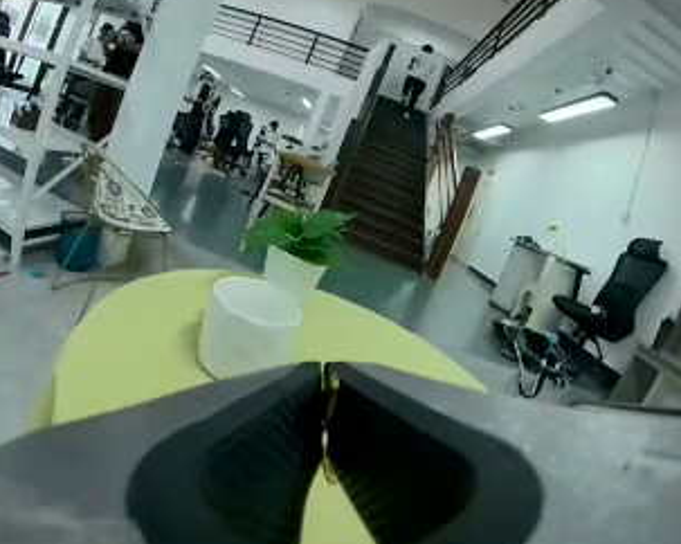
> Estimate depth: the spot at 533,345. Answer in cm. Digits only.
221.9
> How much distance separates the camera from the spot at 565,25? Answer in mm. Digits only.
1872
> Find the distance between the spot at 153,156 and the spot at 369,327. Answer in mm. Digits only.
1623
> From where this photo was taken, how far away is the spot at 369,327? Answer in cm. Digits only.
62.8
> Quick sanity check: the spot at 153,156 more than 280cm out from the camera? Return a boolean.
False
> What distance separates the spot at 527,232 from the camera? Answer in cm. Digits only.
375.5
